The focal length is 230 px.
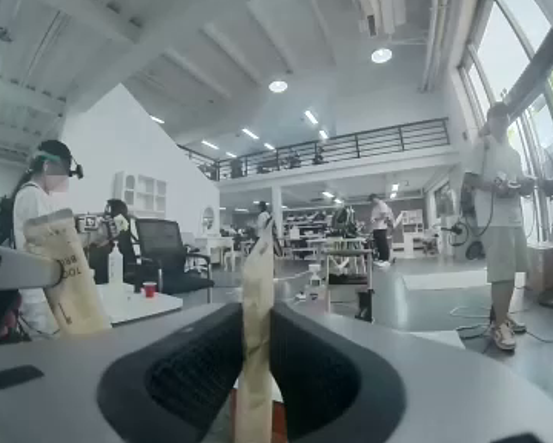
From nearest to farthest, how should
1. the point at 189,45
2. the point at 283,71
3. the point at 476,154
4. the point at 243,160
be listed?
1. the point at 476,154
2. the point at 189,45
3. the point at 283,71
4. the point at 243,160

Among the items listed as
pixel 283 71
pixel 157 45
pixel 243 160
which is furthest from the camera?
pixel 243 160

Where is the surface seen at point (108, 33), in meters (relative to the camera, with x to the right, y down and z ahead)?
(-1.344, -1.473, 1.223)

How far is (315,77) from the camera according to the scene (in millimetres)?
5978

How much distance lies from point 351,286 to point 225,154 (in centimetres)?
718.8

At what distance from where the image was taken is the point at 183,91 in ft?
20.905

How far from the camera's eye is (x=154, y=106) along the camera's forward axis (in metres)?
6.324

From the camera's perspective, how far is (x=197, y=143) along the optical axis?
7.944 meters

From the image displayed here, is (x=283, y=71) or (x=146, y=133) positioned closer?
(x=146, y=133)

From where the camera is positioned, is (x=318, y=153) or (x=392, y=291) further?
(x=318, y=153)

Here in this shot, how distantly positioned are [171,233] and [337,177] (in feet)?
15.770

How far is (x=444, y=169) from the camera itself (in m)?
5.150

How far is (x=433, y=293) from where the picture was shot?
2.575 metres

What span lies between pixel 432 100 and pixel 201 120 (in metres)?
7.290

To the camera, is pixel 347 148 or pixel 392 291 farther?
pixel 347 148

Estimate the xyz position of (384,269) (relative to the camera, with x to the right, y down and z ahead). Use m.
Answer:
(2.168, 1.000, 4.497)

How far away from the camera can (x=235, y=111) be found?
7.157 metres

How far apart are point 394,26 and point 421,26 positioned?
789 mm

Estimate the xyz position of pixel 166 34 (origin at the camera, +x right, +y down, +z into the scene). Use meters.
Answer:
(-0.837, -1.416, 1.329)

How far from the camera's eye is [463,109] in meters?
3.860

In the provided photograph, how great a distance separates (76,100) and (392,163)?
20.404 feet

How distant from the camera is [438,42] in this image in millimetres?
3349

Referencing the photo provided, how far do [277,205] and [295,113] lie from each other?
2.884m
